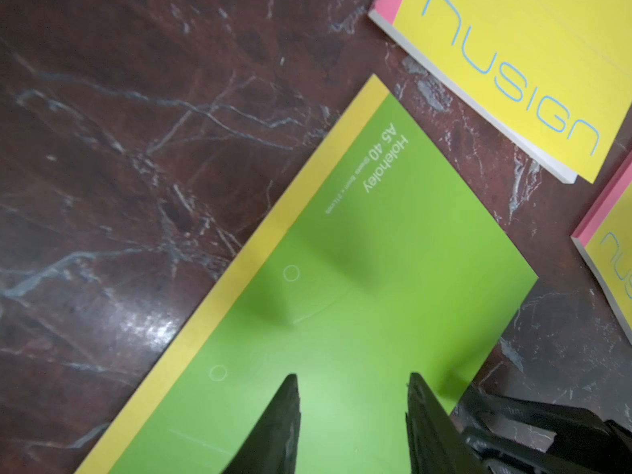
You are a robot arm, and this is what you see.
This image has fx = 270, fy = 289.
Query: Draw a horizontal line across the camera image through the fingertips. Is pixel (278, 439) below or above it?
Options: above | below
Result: below
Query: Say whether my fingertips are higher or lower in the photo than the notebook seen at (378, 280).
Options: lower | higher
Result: lower
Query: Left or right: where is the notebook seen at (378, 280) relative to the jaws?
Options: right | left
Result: right
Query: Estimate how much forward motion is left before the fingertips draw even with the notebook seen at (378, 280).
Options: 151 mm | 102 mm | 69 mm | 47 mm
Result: 47 mm
